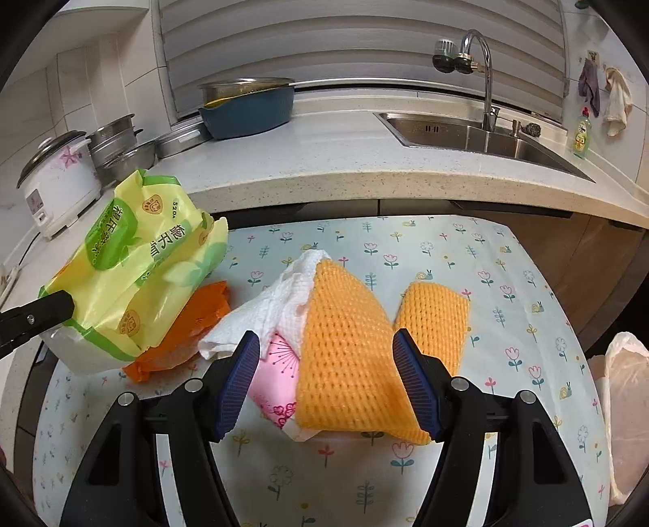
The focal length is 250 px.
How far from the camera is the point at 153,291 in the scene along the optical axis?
124mm

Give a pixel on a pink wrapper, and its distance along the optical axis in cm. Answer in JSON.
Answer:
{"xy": [276, 373], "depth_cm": 15.4}

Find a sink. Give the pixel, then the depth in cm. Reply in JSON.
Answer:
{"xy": [483, 138], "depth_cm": 62.2}

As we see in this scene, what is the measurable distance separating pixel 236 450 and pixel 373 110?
89.4 cm

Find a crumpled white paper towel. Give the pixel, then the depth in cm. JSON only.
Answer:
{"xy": [268, 312], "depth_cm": 16.6}

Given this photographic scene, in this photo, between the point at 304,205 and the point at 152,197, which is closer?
the point at 152,197

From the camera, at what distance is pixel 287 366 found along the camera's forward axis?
0.158 meters

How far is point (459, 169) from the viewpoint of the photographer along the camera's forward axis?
29.5 centimetres

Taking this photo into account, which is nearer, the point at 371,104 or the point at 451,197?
the point at 451,197

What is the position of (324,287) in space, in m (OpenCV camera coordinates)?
(-0.001, 0.010, 0.181)

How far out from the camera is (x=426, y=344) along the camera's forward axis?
17.0 cm

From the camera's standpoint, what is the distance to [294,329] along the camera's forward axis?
160 millimetres

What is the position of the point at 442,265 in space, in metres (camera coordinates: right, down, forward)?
(0.129, -0.008, 0.258)

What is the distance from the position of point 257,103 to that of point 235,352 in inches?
23.63

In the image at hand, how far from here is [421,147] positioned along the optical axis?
1.202 ft

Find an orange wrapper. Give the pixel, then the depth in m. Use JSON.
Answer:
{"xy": [191, 324], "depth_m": 0.201}

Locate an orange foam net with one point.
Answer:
(345, 357)

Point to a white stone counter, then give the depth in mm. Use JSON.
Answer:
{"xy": [345, 162], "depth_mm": 325}

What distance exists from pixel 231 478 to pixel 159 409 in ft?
0.387

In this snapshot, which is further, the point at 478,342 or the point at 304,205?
the point at 304,205

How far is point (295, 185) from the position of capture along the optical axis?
12.35 inches

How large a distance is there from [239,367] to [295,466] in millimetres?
106

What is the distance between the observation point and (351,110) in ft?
2.304
